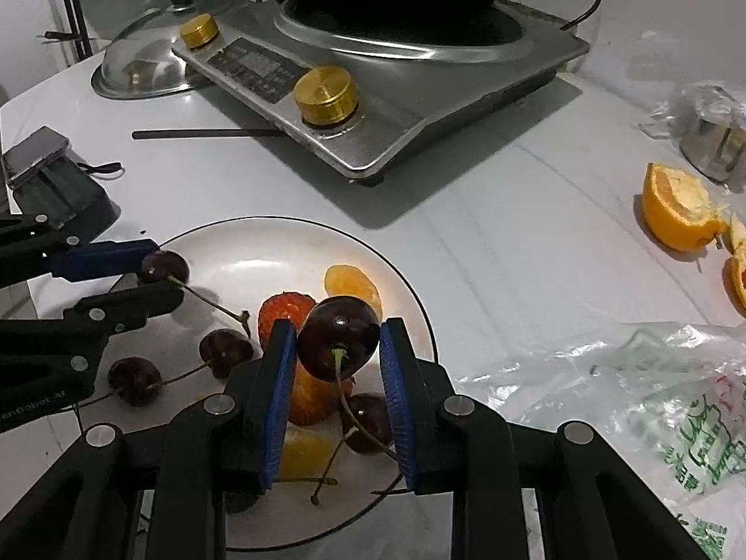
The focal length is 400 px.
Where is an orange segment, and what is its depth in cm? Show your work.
Location: (343, 279)
Edges: (325, 273), (380, 299)
Span in pixels = sqrt((380 - 325)**2 + (299 - 273)**2) = 61 px
Actual span ~ 3.5 cm
Depth = focal length * actual span / span in pixels = 400 * 3.5 / 61 = 23.0 cm
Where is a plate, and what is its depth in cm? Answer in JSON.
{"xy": [253, 258], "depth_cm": 24.2}
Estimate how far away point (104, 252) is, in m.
0.18
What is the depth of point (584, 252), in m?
0.26
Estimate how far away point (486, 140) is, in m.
0.36
